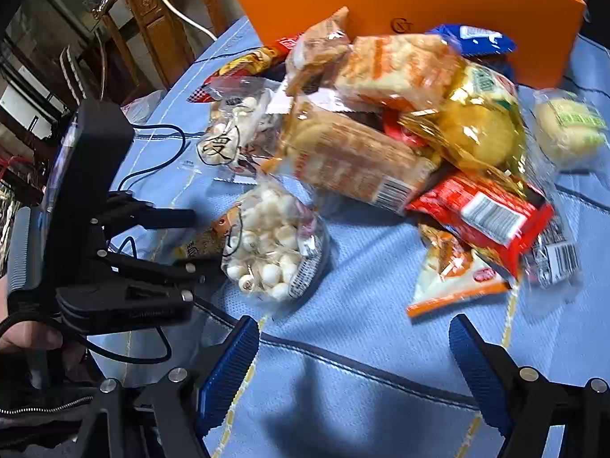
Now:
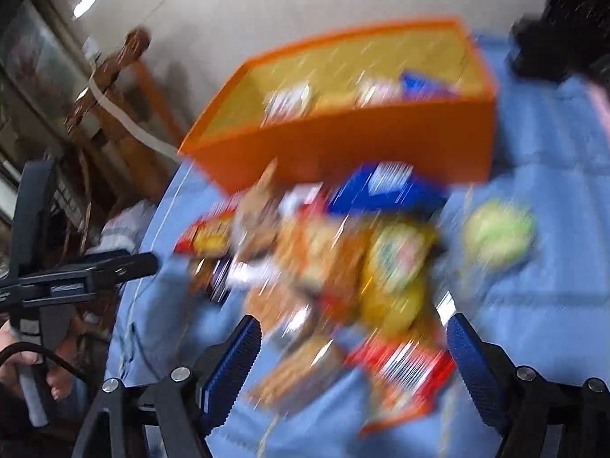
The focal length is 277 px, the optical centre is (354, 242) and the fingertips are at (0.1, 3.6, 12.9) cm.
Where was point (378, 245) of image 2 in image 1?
[473, 70]
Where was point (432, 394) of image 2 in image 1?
[514, 260]
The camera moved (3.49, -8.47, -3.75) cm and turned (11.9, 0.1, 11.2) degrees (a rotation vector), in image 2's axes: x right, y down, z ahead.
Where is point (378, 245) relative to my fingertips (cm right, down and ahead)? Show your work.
Match in image 1: (473, 70)
Lens distortion: too large to triangulate
Estimated depth ≈ 18.2 cm
Right of the camera = (x - centre x) * depth / focal length = (378 - 354) * 18.2 / 277 = 1.6 cm
Down from the camera = (y - centre y) * depth / focal length = (245 - 242) * 18.2 / 277 = 0.2 cm
Offset = (right, down, depth) - fingertips = (1.6, 0.2, 18.2) - (0.1, 3.6, 12.9) = (1.5, -3.4, 5.3) cm
Between the fingers? no
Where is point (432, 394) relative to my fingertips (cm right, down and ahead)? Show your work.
Match in image 1: (514, 260)
Lens distortion: too large to triangulate
Estimated depth ≈ 16.4 cm
Right of the camera ≈ 5.3 cm
Down from the camera ≈ 10.4 cm
Offset = (right, down, depth) - fingertips = (5.3, 10.4, 16.4) - (0.1, 3.6, 12.9) = (5.2, 6.8, 3.5) cm
Between the fingers? no
